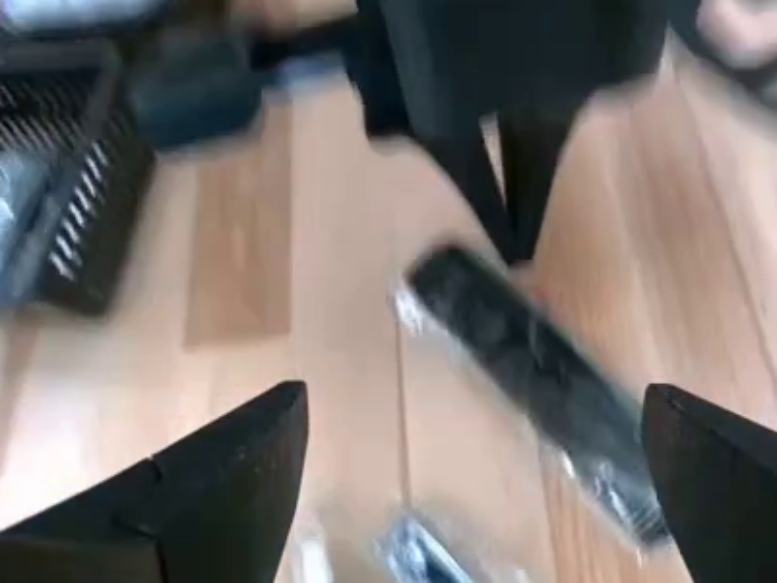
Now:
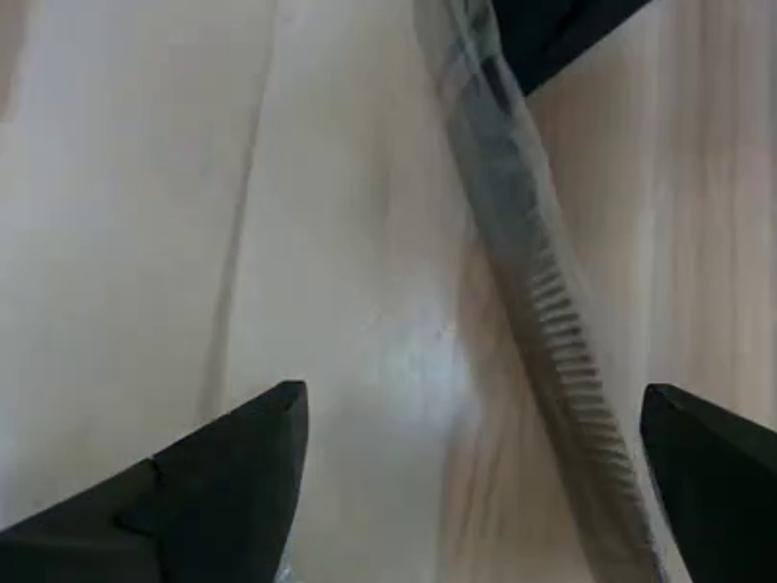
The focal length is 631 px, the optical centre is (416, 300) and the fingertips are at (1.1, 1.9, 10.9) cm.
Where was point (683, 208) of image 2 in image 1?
[660, 270]
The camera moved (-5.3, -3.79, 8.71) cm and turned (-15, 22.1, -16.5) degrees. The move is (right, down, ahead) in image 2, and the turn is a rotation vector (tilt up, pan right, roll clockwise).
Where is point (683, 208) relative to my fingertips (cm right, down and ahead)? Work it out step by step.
In image 1: (660, 270)
Lens distortion: small
With the camera's turn undone = (660, 270) rotated by (15, -22.1, 16.5) degrees = (433, 142)
Shift in x = 433 − 683 = -250 px
Pixels from centre = 433 − 416 = 17 px
Depth = (focal length × move right − pixels from centre × move ahead) / shift = (631 × (-5.3) − 17 × 8.71) / (-250) = (-3344.3 − 148.07) / (-250) = -3492.37 / (-250) = 14.0 cm
Right of the camera = (x − centre x) × depth / focal length = (683 − 416) × 14.0 / 631 = 5.9 cm
Down from the camera = (y − centre y) × depth / focal length = (208 − 300) × 14.0 / 631 = -2.0 cm
From the fingertips = (right, down, depth) − fingertips = (5.9, -2.0, 14.0) − (1.1, 1.9, 10.9) = (4.8, -3.9, 3.1) cm
Between the fingers? no
